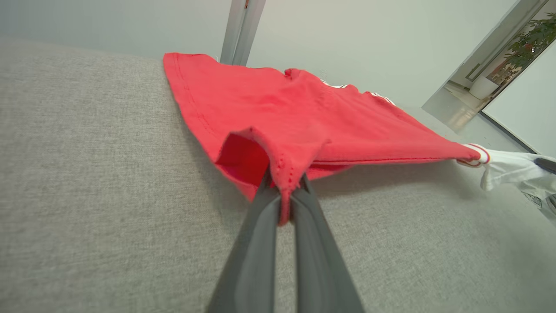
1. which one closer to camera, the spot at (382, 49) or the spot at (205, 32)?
the spot at (205, 32)
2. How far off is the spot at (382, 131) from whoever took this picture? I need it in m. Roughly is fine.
0.24 meters
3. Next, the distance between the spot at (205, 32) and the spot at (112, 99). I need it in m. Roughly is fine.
0.42 meters
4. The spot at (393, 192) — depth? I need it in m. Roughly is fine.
0.22 meters
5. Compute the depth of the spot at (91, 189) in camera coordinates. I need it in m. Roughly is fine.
0.12 meters
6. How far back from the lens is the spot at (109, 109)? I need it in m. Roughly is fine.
0.16 meters
